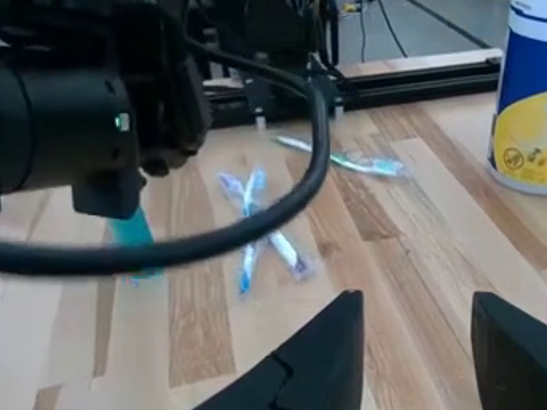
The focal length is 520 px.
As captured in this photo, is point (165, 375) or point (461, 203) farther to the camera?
point (461, 203)

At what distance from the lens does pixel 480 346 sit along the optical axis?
0.295 ft

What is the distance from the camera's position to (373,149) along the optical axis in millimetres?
631

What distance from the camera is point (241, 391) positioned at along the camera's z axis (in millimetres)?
66

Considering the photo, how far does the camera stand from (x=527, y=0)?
0.437 metres

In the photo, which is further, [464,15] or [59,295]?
[464,15]

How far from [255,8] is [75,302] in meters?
0.361

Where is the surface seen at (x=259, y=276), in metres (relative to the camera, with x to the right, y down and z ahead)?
(-0.011, 0.063, 0.460)

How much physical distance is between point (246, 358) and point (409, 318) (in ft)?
0.420

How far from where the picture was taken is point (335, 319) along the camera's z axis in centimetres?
8.8

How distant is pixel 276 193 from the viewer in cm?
56.9

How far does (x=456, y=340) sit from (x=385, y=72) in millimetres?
523

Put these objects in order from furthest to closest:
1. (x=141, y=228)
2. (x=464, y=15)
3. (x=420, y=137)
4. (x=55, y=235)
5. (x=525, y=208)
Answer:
(x=464, y=15), (x=420, y=137), (x=55, y=235), (x=525, y=208), (x=141, y=228)

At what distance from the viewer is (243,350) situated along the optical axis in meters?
0.393

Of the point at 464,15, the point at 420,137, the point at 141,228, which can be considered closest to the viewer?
the point at 141,228

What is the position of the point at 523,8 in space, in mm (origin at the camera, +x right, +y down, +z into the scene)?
(225, -178, 442)

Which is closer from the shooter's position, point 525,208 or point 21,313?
point 21,313

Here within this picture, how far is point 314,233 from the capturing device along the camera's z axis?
1.645 ft

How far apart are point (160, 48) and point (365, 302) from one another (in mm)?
252

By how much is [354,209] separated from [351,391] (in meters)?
0.451

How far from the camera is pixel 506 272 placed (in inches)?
16.65

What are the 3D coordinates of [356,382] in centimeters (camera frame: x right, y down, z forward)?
(1.5, 3.2, 9.0)

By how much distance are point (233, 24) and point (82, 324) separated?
80.5 centimetres
